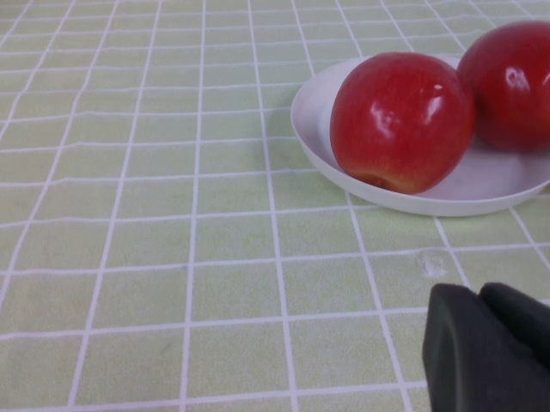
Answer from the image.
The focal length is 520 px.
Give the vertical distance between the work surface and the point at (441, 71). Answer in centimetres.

Approx. 7.8 cm.

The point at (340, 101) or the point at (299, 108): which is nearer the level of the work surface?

The point at (299, 108).

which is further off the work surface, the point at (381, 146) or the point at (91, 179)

The point at (381, 146).

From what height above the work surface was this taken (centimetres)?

Approx. 21.3 cm.

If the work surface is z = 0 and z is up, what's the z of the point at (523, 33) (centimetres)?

Approx. 8.0 cm.

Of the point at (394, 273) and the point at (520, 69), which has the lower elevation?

The point at (394, 273).

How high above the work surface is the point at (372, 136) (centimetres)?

Approx. 5.3 cm.

